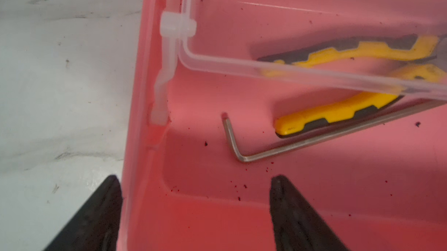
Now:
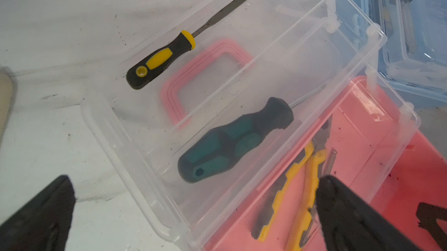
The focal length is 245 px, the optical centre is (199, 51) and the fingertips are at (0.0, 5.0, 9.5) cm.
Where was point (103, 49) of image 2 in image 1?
out of view
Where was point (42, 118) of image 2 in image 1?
[30, 33]
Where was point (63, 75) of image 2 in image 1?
out of view
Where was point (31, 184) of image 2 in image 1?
[18, 122]
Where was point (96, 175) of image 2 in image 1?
[105, 123]
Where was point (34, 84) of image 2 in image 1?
out of view
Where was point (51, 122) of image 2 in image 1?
[42, 39]
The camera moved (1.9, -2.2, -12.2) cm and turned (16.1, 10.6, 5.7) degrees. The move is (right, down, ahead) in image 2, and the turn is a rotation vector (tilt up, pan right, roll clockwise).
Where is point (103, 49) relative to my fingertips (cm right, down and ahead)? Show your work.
In image 1: out of view, so can't triangulate
Depth by eye ≈ 31.1 cm
Right of the camera = (x - centre x) * depth / focal length = (103 - 199) * 31.1 / 245 = -12.2 cm
Down from the camera = (y - centre y) * depth / focal length = (49 - 51) * 31.1 / 245 = -0.3 cm
Offset = (right, down, depth) - fingertips = (-12.2, -0.3, 31.1) - (0.0, 5.0, 9.5) = (-12.2, -5.3, 21.6) cm
Between the fingers? no
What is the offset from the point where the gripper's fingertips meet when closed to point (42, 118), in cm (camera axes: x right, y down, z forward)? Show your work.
In image 1: (30, 33)
Lens distortion: small
Corrected for the turn = (30, 33) rotated by (-16.1, -10.6, -5.7) degrees = (-53, 129)
Parallax in x = -53 - 42 = -95 px
Pixels from centre = -53 - 199 = -252 px
Depth = (focal length * move right - pixels from centre * move ahead) / parallax = (245 * 1.9 - (-252) * (-12.2)) / (-95) = (465.5 - 3074.4) / (-95) = -2608.9 / (-95) = 27.5 cm
Right of the camera ≈ -17.6 cm
Down from the camera ≈ 7.1 cm
Offset = (right, down, depth) - fingertips = (-17.6, 7.1, 27.5) - (0.0, 5.0, 9.5) = (-17.6, 2.1, 18.0) cm
Between the fingers? no
